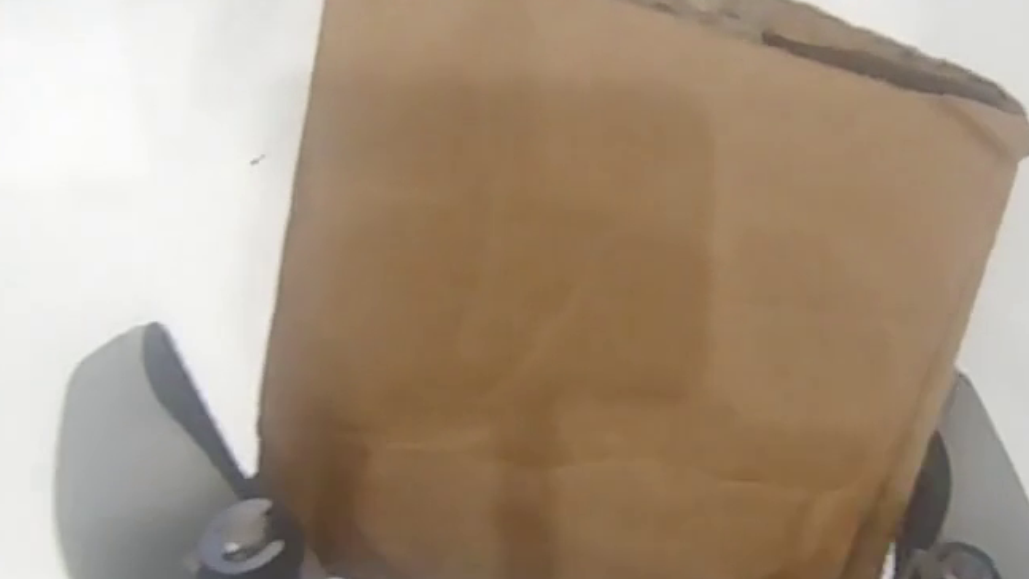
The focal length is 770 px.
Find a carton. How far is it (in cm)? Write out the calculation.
Pixel: (643, 274)
Opposite edges: (290, 208), (944, 398)
Apparent span = √((944 − 290)² + (398 − 208)²) = 681 px
Real span ≈ 8.1 cm
Distance = focal length × real span ÷ apparent span = 770 × 8.1 ÷ 681 = 9.2 cm
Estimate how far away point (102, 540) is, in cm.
8.0
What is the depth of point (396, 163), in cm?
8.6
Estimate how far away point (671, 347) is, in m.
0.091
